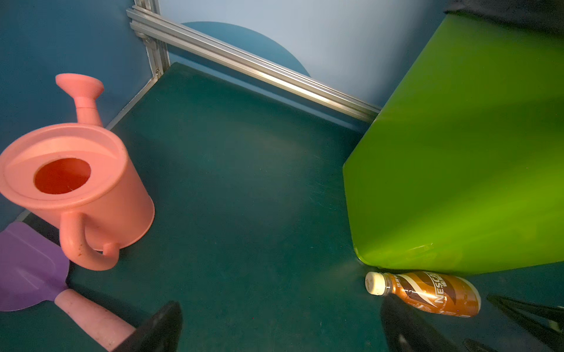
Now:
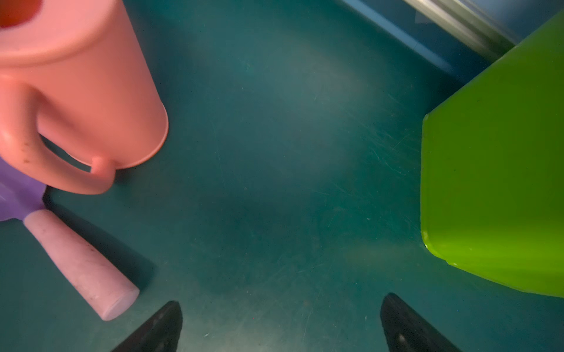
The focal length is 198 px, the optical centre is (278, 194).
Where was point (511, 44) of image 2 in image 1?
[377, 113]
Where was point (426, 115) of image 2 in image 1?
[343, 164]
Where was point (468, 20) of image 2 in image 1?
[348, 105]
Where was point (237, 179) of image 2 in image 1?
[208, 239]
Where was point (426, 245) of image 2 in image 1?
[359, 258]
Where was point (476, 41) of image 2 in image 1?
[358, 114]
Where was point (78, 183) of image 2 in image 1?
[101, 262]
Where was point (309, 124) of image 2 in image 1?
[258, 187]
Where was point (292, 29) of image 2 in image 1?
[238, 125]
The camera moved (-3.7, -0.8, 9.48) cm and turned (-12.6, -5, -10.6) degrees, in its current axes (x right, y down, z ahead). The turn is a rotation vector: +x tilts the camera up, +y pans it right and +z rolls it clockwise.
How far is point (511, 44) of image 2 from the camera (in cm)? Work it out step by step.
Match in image 1: (377, 113)
Lens distortion: small, but non-square pixels can throw off triangulation
Depth by eye ≈ 28.4 cm
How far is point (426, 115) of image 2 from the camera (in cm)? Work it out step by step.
Match in image 1: (343, 164)
Lens distortion: small
Corrected for the turn = (343, 164) rotated by (12.6, 5, 10.6) degrees = (376, 131)
Shift in x = 376 - 426 = -50 px
Pixels from centre = 376 - 278 = 98 px
Depth = (focal length * move right - pixels from centre * move ahead) / shift = (198 * (-3.7) - 98 * 9.48) / (-50) = (-732.6 - 929.04) / (-50) = -1661.64 / (-50) = 33.2 cm
